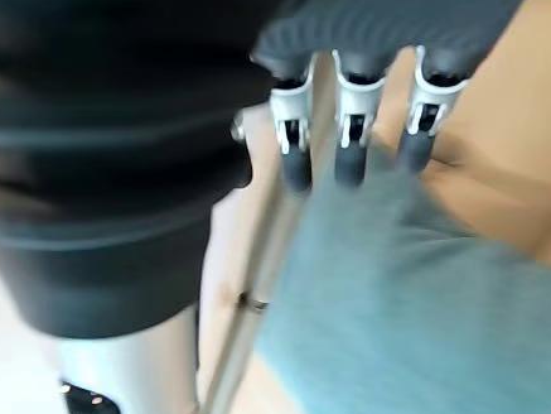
Q1. Does the gap between the lens and the point at [338, 37] exceed 55 mm? (Y/N)
A1. Y

Q2. camera to the point at [82, 236] distance pls
[millimetres] Number only.
A2. 57

Q3. How much distance separates the camera from the point at [167, 332]? [millimetres] Number only.
A3. 90

Q4. How much distance separates the camera from the point at [319, 359]? [millimetres] Number only.
A4. 455

Q5. distance from camera to the point at [294, 355]? [millimetres] Number only.
A5. 482

Q6. Work out whether the point at [441, 38] or the point at [399, 197] is the more distant one.
A6. point at [399, 197]

